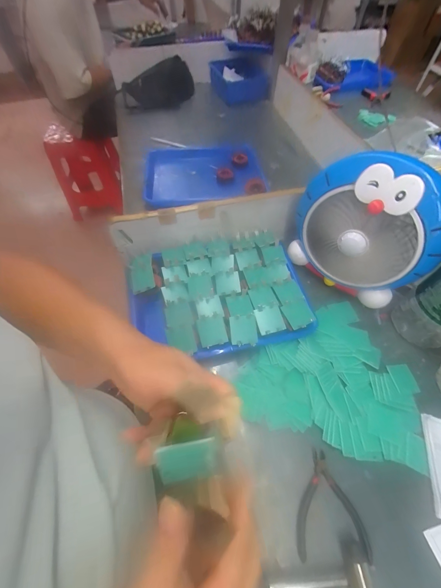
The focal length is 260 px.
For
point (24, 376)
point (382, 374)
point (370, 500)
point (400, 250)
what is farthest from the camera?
point (400, 250)

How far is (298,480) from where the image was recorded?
0.362m

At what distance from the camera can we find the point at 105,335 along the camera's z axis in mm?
267

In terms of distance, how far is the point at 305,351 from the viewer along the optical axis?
44.2 cm

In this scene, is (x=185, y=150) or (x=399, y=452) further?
(x=185, y=150)

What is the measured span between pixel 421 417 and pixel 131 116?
4.534 feet

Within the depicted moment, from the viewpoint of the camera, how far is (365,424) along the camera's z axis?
388 mm

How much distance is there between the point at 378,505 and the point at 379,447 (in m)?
0.071

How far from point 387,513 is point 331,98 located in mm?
1449

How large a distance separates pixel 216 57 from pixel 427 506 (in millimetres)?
1616

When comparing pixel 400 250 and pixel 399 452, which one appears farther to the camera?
pixel 400 250

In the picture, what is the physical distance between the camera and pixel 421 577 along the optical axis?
31.8 cm

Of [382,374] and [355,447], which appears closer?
[355,447]

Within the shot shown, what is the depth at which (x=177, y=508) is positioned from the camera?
0.614ft

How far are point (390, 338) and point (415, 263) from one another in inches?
6.21

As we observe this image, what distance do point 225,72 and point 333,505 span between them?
1588mm

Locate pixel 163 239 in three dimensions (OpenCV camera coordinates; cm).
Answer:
(-12.2, -11.6, 54.2)

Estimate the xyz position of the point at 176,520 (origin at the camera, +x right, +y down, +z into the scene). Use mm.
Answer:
(-32, 163, 184)

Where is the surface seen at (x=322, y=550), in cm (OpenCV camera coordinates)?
(12.8, 32.1, 32.0)

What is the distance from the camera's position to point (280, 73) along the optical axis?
1001 millimetres

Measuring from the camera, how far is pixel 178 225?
521 millimetres

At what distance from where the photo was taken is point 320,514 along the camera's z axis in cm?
34.1

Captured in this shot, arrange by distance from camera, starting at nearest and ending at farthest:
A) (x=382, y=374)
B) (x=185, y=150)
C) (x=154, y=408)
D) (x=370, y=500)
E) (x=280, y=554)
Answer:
(x=154, y=408)
(x=280, y=554)
(x=370, y=500)
(x=382, y=374)
(x=185, y=150)
